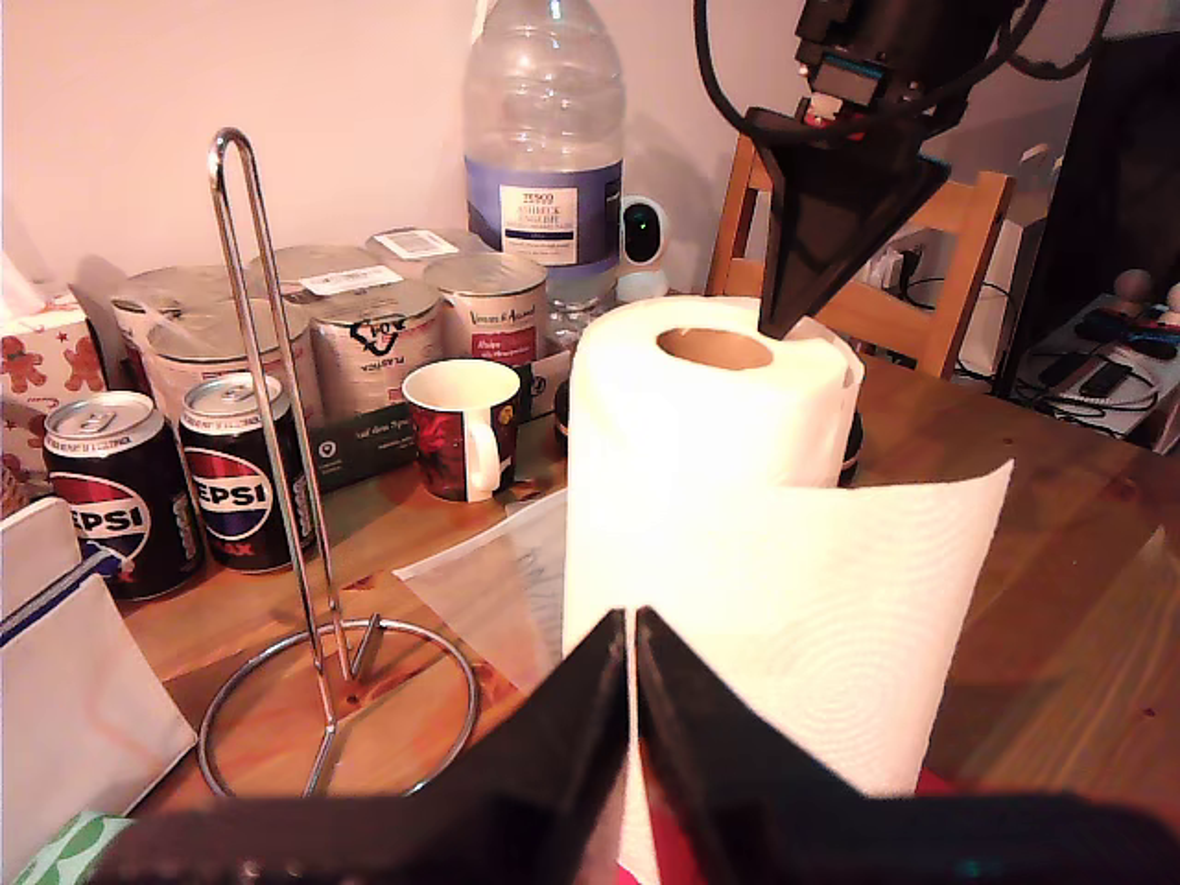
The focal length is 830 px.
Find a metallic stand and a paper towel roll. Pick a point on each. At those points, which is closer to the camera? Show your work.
Metallic stand: at (351, 662), depth ≈ 46.1 cm
Paper towel roll: at (821, 598), depth ≈ 24.7 cm
Depths: 24.7 < 46.1
Answer: paper towel roll
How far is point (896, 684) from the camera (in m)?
0.261
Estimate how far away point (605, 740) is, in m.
0.101
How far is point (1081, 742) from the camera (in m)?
0.426
